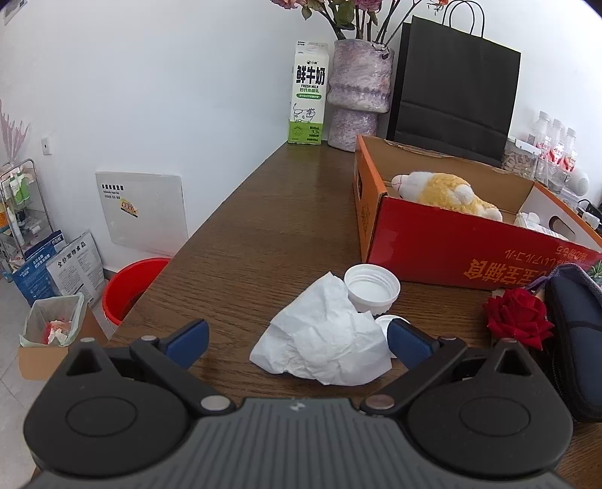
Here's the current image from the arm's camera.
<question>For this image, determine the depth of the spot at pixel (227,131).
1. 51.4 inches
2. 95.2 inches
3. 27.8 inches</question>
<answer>3. 27.8 inches</answer>
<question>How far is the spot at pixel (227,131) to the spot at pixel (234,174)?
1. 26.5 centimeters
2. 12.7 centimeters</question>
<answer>2. 12.7 centimeters</answer>
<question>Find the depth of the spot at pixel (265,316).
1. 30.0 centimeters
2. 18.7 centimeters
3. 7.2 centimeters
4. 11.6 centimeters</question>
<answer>2. 18.7 centimeters</answer>
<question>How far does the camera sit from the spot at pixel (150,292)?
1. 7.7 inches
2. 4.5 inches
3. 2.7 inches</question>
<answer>1. 7.7 inches</answer>
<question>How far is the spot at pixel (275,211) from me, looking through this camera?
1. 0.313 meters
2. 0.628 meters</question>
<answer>1. 0.313 meters</answer>
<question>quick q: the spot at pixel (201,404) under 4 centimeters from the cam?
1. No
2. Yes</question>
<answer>1. No</answer>
